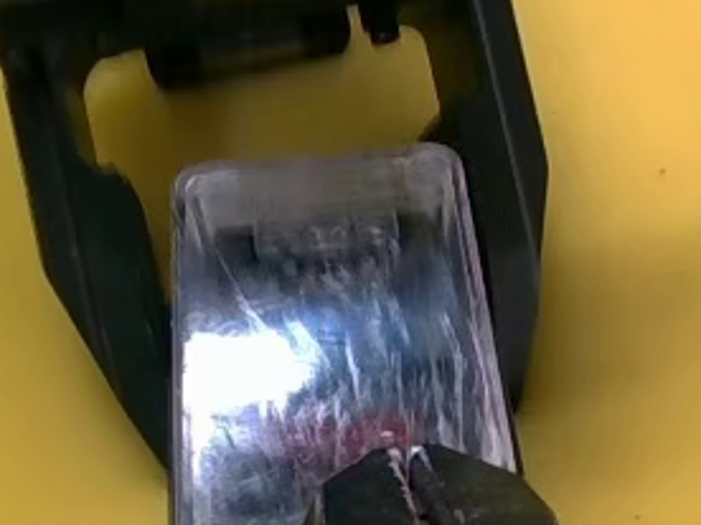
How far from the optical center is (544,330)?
16.0 cm

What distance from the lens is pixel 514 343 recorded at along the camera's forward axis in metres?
0.149

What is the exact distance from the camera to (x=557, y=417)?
153 mm

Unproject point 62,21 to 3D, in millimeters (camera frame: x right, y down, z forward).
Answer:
(-43, -36, 152)

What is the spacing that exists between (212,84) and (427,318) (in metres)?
0.082

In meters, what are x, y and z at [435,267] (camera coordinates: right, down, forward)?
(0.011, 0.001, 0.130)

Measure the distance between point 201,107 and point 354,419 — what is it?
87mm

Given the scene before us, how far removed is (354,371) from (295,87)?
3.18 inches

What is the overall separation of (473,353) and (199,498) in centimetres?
3.9

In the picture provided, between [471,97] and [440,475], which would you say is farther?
[471,97]

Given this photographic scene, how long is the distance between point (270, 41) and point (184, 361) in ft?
0.250

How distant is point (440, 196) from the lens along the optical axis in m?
0.133

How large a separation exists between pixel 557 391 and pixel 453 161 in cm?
4.3

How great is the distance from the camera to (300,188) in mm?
133

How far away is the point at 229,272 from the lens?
128 mm

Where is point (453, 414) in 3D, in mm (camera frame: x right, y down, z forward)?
(13, 19, 122)

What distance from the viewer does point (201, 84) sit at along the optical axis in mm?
189

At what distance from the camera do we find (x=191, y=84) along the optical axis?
18.8 centimetres

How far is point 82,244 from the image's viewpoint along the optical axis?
0.486ft
